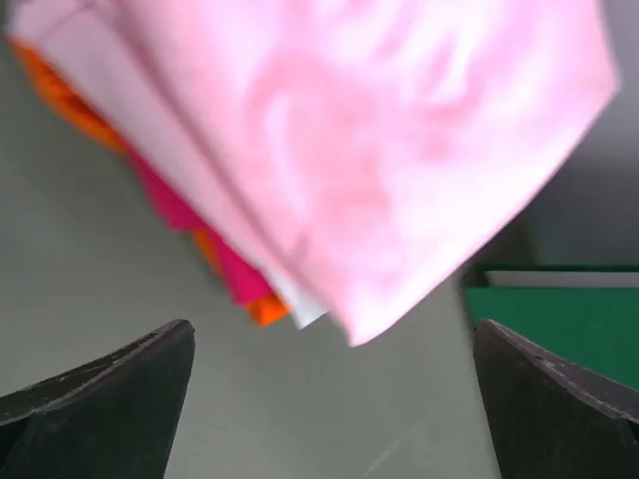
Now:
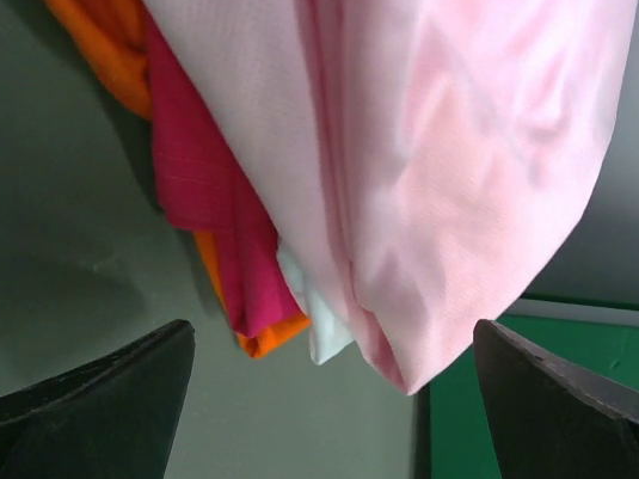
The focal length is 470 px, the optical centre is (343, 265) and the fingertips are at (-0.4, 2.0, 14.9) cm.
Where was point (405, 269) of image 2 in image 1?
[318, 244]
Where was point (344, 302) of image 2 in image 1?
[288, 275]
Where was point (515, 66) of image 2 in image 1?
[392, 63]
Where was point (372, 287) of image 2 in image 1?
[290, 260]
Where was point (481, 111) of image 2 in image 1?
[348, 110]
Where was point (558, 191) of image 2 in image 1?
[473, 159]
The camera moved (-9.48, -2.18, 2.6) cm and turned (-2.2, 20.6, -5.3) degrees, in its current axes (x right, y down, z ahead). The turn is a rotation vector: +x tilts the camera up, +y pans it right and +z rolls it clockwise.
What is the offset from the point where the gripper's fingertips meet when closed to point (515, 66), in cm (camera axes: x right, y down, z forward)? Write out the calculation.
In image 1: (392, 63)
Lens distortion: small
With the camera's turn undone = (392, 63) rotated by (2.2, -20.6, 5.3) degrees = (240, 34)
Parallax in x = 240 - 515 = -275 px
Pixels from centre = 240 - 343 = -103 px
Depth = (focal length * move right - pixels from centre * move ahead) / parallax = (470 * (-9.48) - (-103) * 2.6) / (-275) = (-4455.6 - (-267.8)) / (-275) = -4187.8 / (-275) = 15.2 cm
Right of the camera = (x - centre x) * depth / focal length = (515 - 343) * 15.2 / 470 = 5.6 cm
Down from the camera = (y - centre y) * depth / focal length = (66 - 265) * 15.2 / 470 = -6.4 cm
From the fingertips = (right, down, depth) - fingertips = (5.6, -6.4, 15.2) - (-0.4, 2.0, 14.9) = (6.0, -8.4, 0.3) cm
Would the fingertips close on that exact spot? no
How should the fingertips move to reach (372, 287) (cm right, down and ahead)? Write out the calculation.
In image 1: (290, 260)
Lens distortion: small
With the camera's turn undone = (290, 260) rotated by (2.2, -20.6, 5.3) degrees = (105, 226)
Parallax in x = 105 - 372 = -267 px
Pixels from centre = 105 - 343 = -238 px
Depth = (focal length * move right - pixels from centre * move ahead) / parallax = (470 * (-9.48) - (-238) * 2.6) / (-267) = (-4455.6 - (-618.8)) / (-267) = -3836.8 / (-267) = 14.4 cm
Right of the camera = (x - centre x) * depth / focal length = (372 - 343) * 14.4 / 470 = 0.9 cm
Down from the camera = (y - centre y) * depth / focal length = (287 - 265) * 14.4 / 470 = 0.7 cm
From the fingertips = (right, down, depth) - fingertips = (0.9, 0.7, 14.4) - (-0.4, 2.0, 14.9) = (1.3, -1.3, -0.5) cm
Would the fingertips close on that exact spot? maybe
